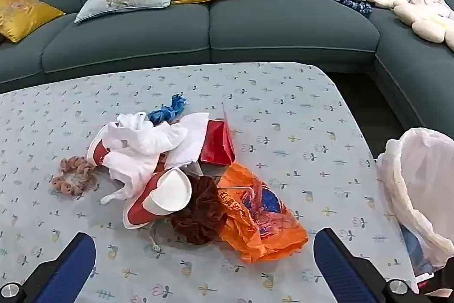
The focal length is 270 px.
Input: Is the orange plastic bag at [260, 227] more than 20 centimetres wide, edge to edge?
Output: No.
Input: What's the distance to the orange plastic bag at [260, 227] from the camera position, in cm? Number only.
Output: 31.9
